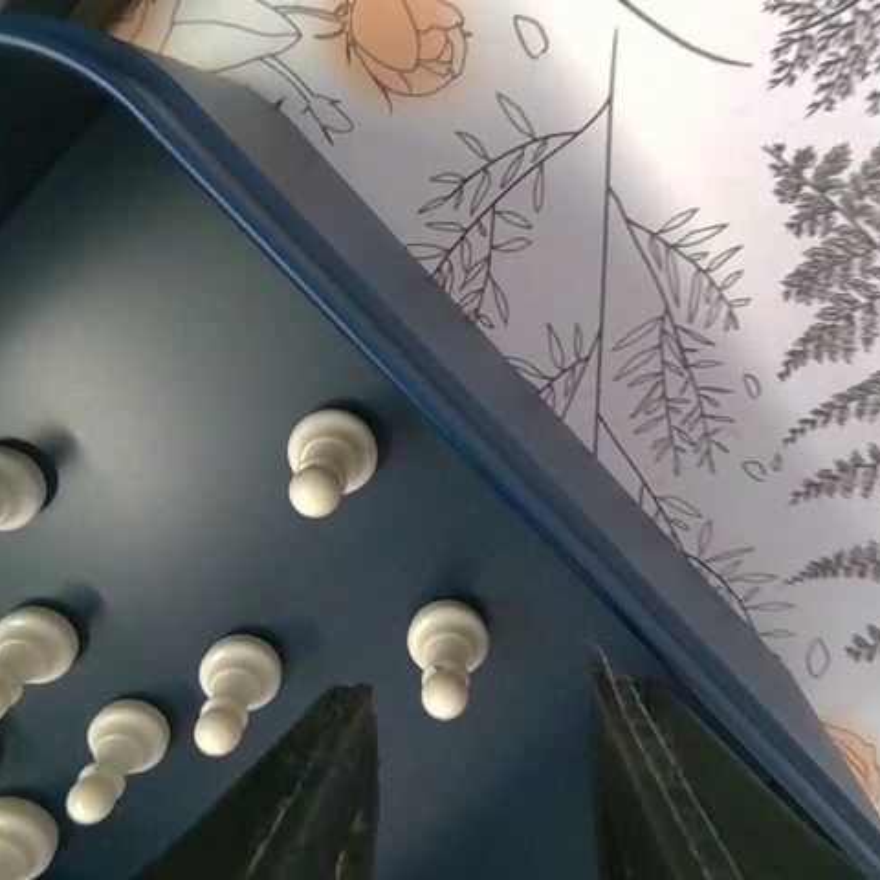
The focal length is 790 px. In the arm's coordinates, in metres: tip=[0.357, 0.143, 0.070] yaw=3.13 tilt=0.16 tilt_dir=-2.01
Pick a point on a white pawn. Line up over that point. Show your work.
White pawn: pixel (127, 734)
Where the gripper would land: (482, 534)
Gap right in the image ≈ -0.073 m
Gap up in the image ≈ -0.040 m
Image right, in the arm's axes = (cos(yaw), sin(yaw)) = (cos(3.13), sin(3.13)) = (-1.000, 0.012)
Image up, in the arm's axes = (-sin(yaw), cos(yaw)) = (-0.012, -1.000)
Move = gap right × image right + gap up × image up = -0.073 × (-1.000, 0.012) + (-0.040) × (-0.012, -1.000) = (0.073, 0.039) m
New position = tip + move = (0.357, 0.143) + (0.073, 0.039) = (0.430, 0.182) m
Length of the move = √(0.073² + 0.039²) = 0.083 m
Already lined up (within 0.02 m)? 0.083 ≥ 0.02, so no
